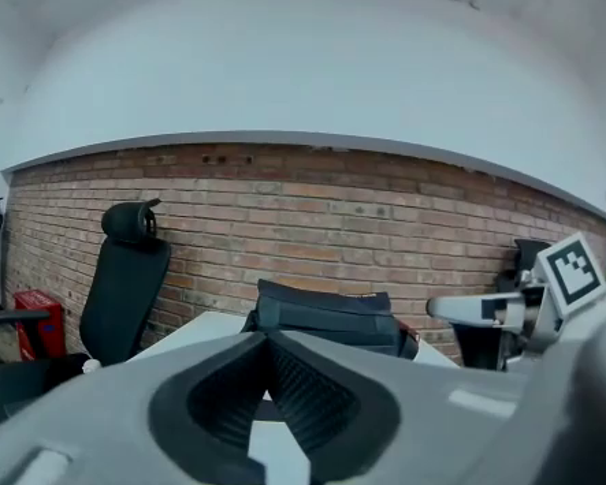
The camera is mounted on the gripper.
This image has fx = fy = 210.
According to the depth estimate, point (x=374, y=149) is 73.0 centimetres from the camera.
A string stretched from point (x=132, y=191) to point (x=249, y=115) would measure 66.6 centimetres.
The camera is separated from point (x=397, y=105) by 63.6 centimetres.
